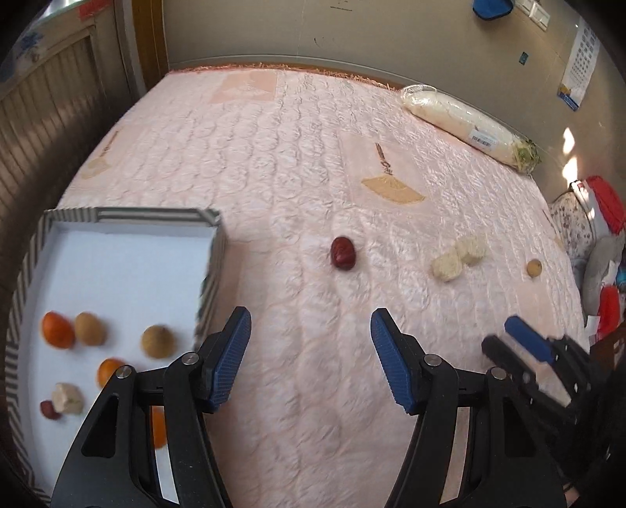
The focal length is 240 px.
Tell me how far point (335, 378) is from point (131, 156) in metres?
0.328

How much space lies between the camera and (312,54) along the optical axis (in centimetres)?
46.0

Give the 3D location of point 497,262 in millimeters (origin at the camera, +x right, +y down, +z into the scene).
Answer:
(220, 8, 221)

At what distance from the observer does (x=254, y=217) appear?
20.1cm

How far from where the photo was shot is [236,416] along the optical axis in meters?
0.127

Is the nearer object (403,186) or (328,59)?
(403,186)

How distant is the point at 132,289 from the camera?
153 millimetres

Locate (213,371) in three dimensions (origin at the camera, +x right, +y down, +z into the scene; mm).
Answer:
(-32, 39, 70)

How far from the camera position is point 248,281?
0.571 feet

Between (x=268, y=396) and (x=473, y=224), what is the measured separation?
0.279m

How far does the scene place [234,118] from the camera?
0.890ft

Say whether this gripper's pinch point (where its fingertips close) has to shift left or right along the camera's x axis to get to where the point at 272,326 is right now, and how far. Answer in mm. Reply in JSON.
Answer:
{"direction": "left", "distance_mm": 25}

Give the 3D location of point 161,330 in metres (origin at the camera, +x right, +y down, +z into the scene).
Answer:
(-0.095, 0.048, 0.128)

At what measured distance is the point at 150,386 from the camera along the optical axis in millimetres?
60

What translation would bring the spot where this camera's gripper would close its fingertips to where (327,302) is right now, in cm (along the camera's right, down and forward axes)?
(1.3, 0.0, 4.4)

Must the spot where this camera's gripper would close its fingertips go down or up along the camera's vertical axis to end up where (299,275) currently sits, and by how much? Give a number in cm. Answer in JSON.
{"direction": "up", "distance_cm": 2.0}

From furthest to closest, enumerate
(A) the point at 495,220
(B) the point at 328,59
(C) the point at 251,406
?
(B) the point at 328,59, (A) the point at 495,220, (C) the point at 251,406

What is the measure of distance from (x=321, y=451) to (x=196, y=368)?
0.118 meters

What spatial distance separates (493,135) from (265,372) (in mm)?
480

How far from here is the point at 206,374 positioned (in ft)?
0.224

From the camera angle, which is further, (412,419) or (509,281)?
(509,281)

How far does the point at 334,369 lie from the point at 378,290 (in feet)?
0.235

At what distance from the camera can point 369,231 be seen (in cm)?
21.1

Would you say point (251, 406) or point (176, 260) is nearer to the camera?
point (251, 406)

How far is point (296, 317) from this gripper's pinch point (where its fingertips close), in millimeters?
38

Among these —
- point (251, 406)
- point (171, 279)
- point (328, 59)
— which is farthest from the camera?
point (328, 59)

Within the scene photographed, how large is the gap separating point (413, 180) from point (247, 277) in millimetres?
216
